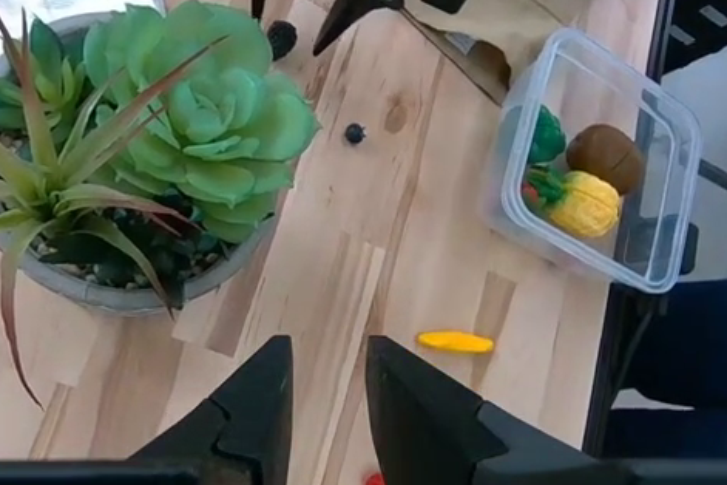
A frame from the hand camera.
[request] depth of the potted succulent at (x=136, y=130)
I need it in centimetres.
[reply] Depth: 15.2 centimetres.
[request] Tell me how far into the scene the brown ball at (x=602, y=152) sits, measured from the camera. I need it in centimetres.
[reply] Close to 42.0 centimetres.
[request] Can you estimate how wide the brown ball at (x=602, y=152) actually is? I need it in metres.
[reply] Roughly 0.043 metres.
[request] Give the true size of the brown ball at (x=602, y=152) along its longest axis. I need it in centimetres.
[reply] About 6.7 centimetres, I think.
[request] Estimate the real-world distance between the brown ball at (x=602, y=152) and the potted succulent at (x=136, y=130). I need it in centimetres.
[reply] It's about 41.4 centimetres.
